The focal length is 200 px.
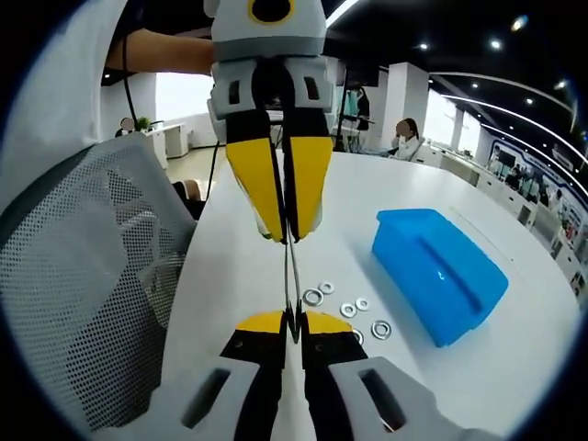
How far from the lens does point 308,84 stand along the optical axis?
0.095m

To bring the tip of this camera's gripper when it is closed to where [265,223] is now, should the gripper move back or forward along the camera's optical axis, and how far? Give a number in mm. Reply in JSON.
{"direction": "back", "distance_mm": 47}

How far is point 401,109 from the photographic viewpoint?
3.032 m

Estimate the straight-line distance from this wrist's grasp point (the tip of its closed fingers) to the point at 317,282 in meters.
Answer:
0.063

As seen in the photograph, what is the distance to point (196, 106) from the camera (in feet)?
10.714

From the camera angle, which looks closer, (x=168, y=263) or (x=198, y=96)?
(x=168, y=263)

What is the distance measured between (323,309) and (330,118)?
0.487 feet

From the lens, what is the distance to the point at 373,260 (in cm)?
21.7

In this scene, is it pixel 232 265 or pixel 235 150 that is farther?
pixel 232 265

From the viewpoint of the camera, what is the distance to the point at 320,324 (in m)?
0.087

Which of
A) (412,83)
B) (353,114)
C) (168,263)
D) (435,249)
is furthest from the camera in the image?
(412,83)

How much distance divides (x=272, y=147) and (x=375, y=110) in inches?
187.36

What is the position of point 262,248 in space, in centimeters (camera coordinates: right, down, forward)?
(-3.9, 2.9, 22.3)

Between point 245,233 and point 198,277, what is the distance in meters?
0.087

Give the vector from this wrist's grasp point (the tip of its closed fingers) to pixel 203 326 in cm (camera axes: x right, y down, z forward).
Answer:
(-8.0, 2.3, 0.6)

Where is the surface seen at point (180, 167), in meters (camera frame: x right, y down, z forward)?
(-1.933, -0.948, 2.750)

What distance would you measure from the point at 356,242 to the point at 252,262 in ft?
0.441

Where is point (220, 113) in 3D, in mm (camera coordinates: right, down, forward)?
(-39, -58, 84)

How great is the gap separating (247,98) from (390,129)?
4.466 m

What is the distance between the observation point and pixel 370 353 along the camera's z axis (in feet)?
0.399

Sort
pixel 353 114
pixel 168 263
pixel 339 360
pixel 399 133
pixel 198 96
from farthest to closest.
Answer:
1. pixel 198 96
2. pixel 399 133
3. pixel 353 114
4. pixel 168 263
5. pixel 339 360

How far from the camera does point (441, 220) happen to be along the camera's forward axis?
0.221m

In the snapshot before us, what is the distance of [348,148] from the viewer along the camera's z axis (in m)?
2.196

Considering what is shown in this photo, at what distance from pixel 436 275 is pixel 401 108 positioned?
14.108ft

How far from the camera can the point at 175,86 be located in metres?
2.898

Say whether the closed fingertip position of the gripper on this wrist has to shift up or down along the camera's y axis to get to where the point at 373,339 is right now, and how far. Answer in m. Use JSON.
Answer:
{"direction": "down", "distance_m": 0.035}

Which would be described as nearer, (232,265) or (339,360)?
(339,360)
